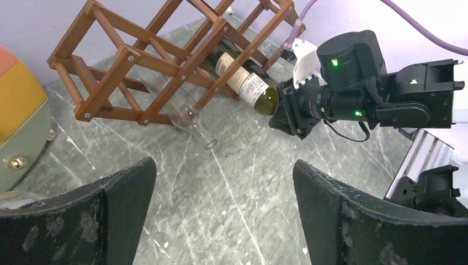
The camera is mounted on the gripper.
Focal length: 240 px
Q: In comparison with the white label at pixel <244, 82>, is the rack at pixel <93, 107> positioned left or right in the photo?
A: left
Q: Which way, closer to the camera or farther from it, must the white label be carried to arrive at the rack at pixel <93, 107>?
A: closer
